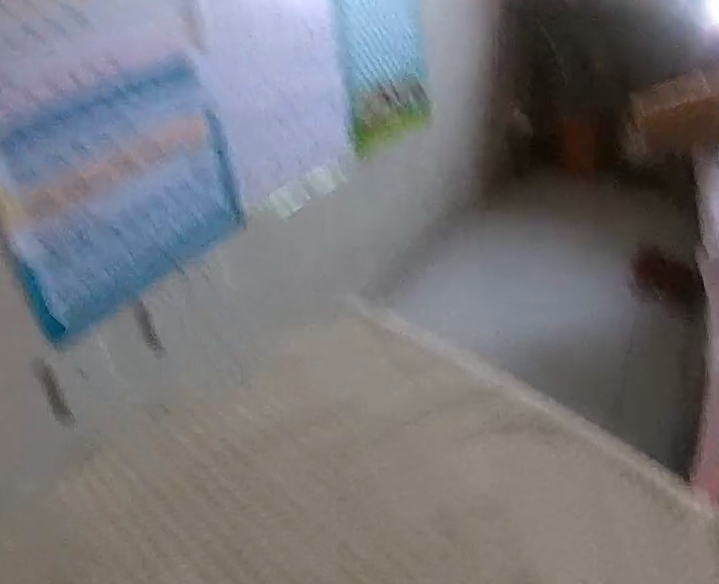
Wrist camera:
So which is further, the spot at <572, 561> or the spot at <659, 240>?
the spot at <659, 240>
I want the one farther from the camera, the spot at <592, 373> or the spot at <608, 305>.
the spot at <608, 305>
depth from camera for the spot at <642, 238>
approx. 1.747m
